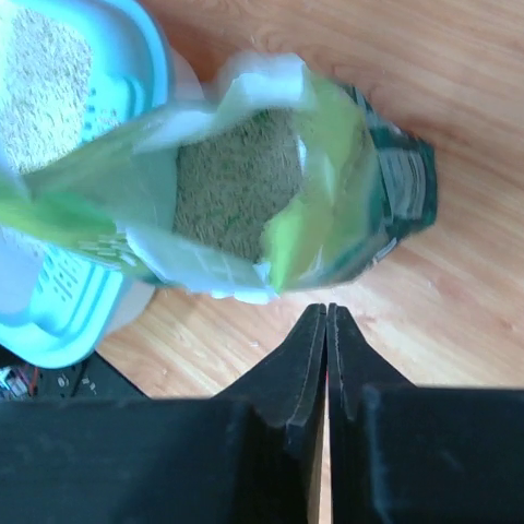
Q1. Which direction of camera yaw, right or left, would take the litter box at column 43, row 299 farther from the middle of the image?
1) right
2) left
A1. 1

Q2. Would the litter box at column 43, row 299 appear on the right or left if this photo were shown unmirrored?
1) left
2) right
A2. 1

